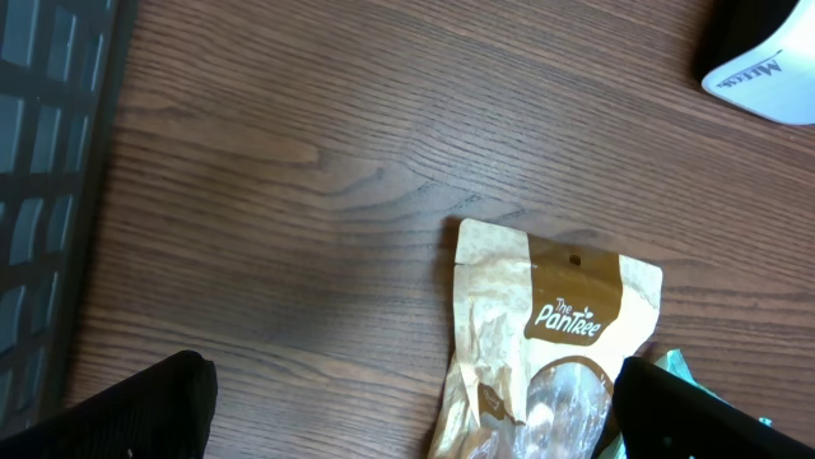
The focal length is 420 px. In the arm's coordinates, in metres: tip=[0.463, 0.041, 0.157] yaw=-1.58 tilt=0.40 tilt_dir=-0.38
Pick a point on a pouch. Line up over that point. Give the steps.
Pouch: at (548, 333)
Going straight down, the gripper lands at: (367, 262)
Gap right in the picture ≈ 0.103 m
Gap up in the picture ≈ -0.038 m
Picture right, in the arm's axes = (cos(yaw), sin(yaw)) = (cos(-1.58), sin(-1.58)) = (-0.009, -1.000)
Picture up, in the arm's axes = (-sin(yaw), cos(yaw)) = (1.000, -0.009)
Move = gap right × picture right + gap up × picture up = 0.103 × (-0.009, -1.000) + (-0.038) × (1.000, -0.009) = (-0.039, -0.103) m
Target = tip + move = (0.463, 0.041) + (-0.039, -0.103) = (0.424, -0.062) m
Length of the move = √((-0.039)² + (-0.103)²) = 0.110 m
Lined up before moving (within 0.02 m)? 0.110 ≥ 0.02, so no
